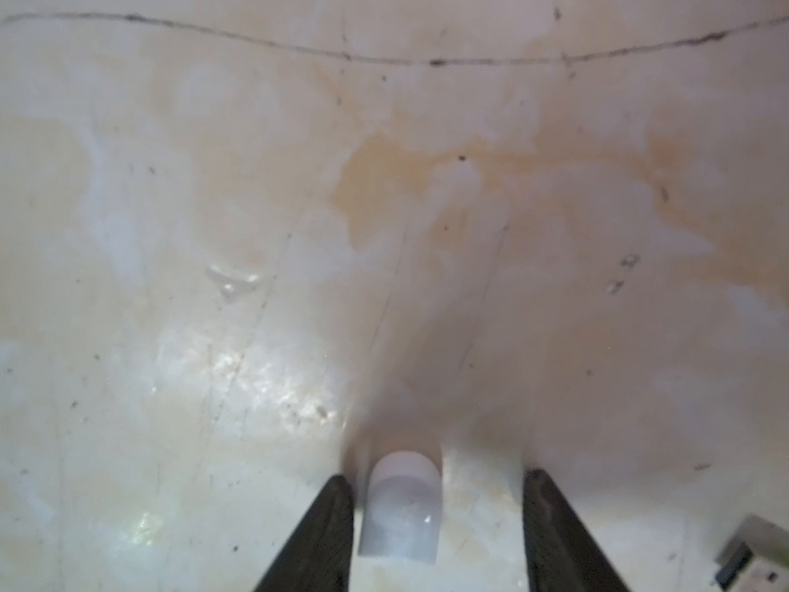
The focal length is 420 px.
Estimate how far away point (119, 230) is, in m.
0.082
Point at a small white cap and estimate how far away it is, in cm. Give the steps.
Location: (402, 509)
Opposite edges: (365, 501), (441, 509)
Size in the image = sqrt((441 - 365)**2 + (509 - 501)**2) = 76 px
Actual size ~ 1.6 cm
Distance = focal length * actual size / size in the image = 420 * 1.6 / 76 = 8.8 cm
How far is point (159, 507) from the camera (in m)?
0.098
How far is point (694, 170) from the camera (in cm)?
7.8
